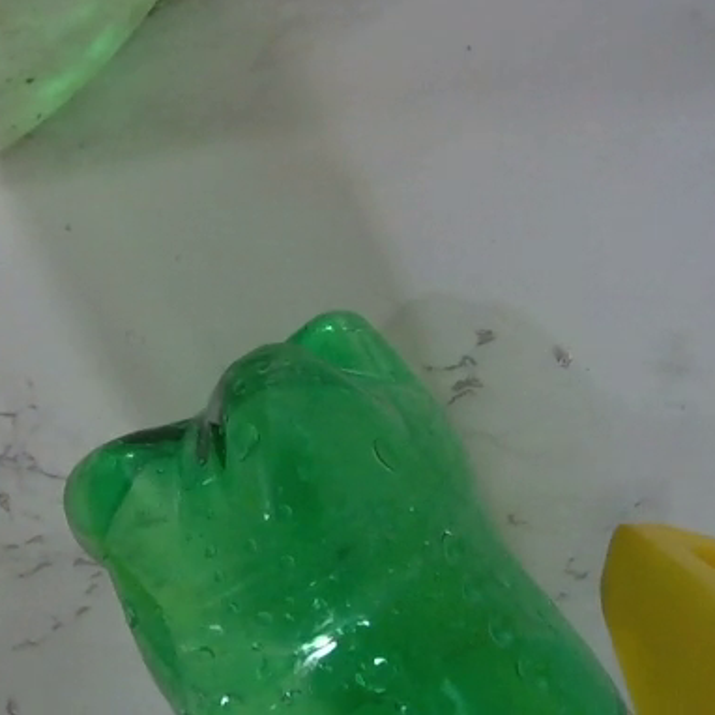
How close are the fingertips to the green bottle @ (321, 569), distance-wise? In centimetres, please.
0.5 cm.
